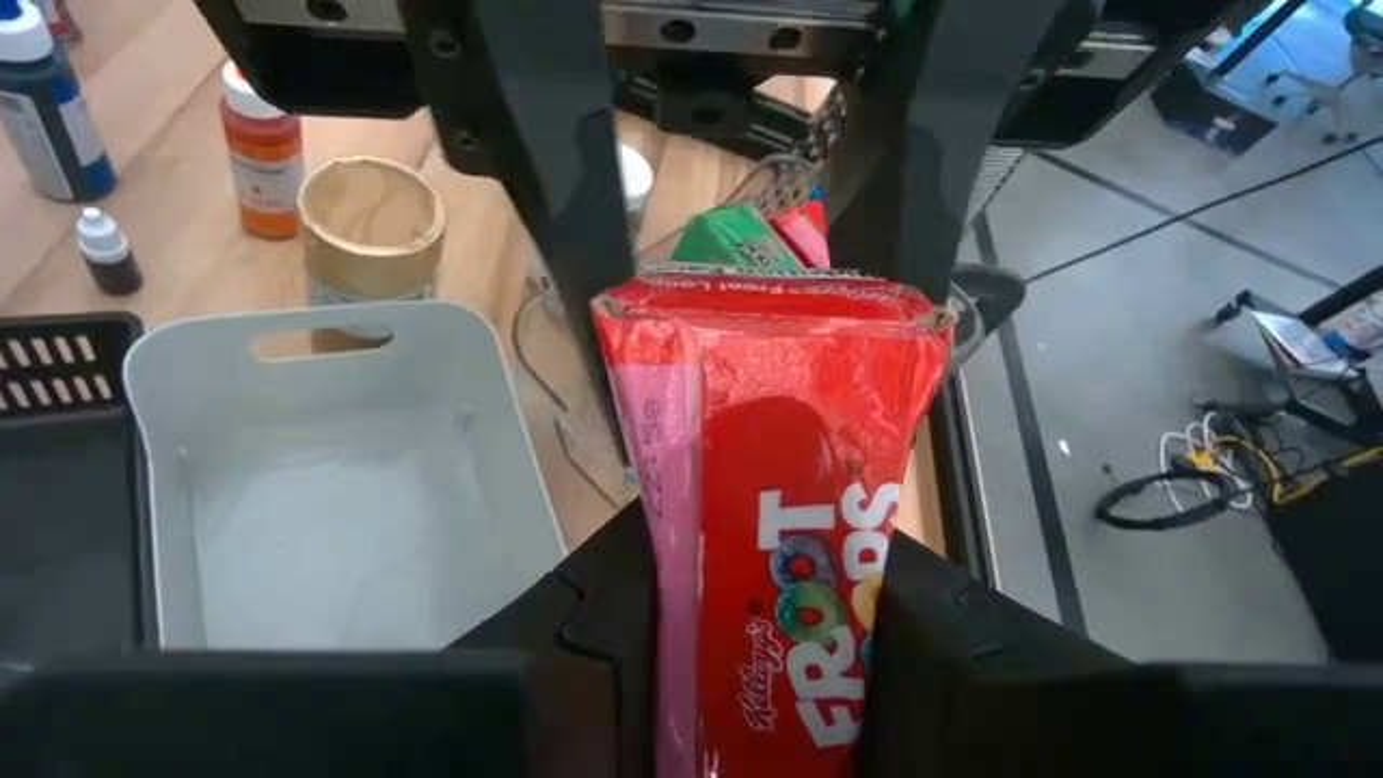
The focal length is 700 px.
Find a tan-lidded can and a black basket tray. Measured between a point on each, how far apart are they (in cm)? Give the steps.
Tan-lidded can: pixel (372, 208), depth ≈ 29.9 cm
Black basket tray: pixel (74, 586), depth ≈ 27.6 cm
Gap across the image ≈ 19.1 cm
Depth gap = 29.9 - 27.6 = 2.3 cm
Straight-line distance = √(gap across the image² + depth gap²) = √(19.1² + 2.3²) = 19.2 cm
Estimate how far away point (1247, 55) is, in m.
3.57
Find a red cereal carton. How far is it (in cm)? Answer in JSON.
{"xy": [785, 366], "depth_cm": 7.7}
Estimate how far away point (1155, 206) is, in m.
2.90
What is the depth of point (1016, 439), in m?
1.83
